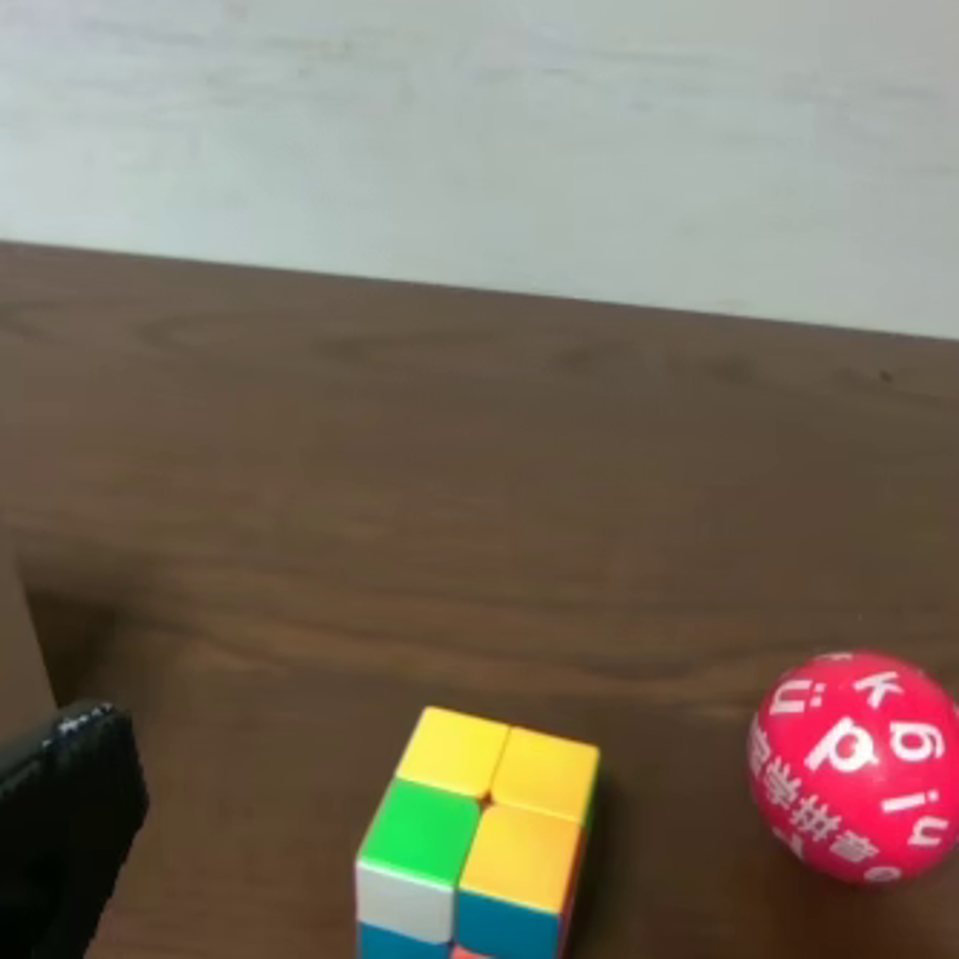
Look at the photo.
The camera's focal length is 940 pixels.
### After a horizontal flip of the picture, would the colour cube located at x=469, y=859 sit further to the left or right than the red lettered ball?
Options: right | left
right

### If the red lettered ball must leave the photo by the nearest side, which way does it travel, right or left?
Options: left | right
right

